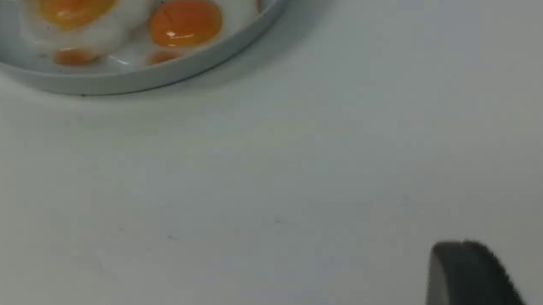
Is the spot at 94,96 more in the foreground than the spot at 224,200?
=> no
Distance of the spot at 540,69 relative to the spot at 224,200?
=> 14.7cm
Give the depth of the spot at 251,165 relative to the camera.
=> 31.0cm
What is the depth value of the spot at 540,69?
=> 33.4cm
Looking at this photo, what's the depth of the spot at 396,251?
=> 27.6cm
